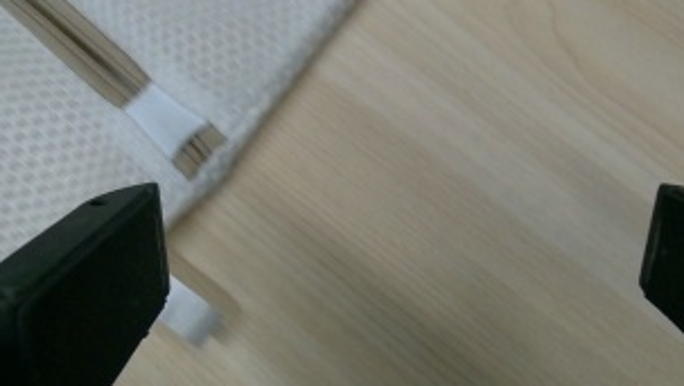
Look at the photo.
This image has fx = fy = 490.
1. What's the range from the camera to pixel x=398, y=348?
about 5.2in
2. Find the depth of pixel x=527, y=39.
about 5.9in
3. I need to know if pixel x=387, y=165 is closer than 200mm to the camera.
yes
